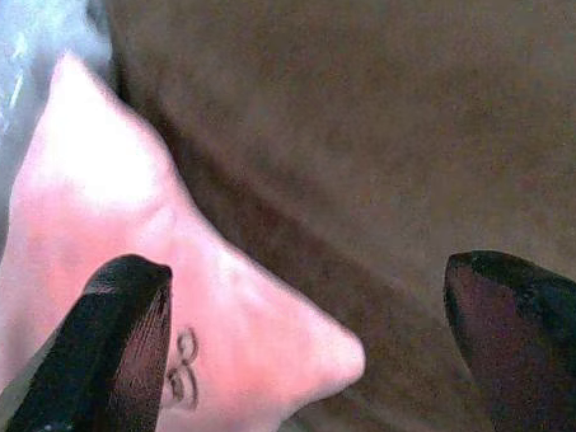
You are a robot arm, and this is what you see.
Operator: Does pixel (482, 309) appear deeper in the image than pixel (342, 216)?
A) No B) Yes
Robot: A
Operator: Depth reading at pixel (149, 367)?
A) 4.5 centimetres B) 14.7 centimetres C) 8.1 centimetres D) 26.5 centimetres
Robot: C
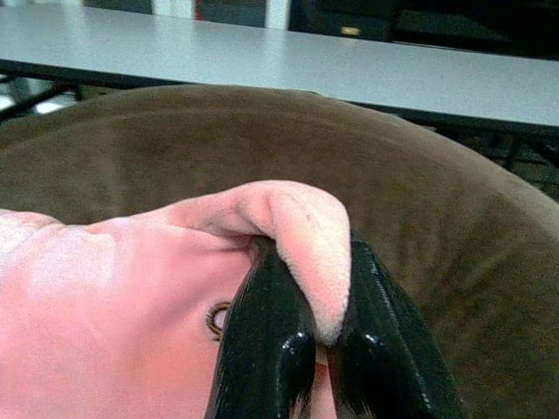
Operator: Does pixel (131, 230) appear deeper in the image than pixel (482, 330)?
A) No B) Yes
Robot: A
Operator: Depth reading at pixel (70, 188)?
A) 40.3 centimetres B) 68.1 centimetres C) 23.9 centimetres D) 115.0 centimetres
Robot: A
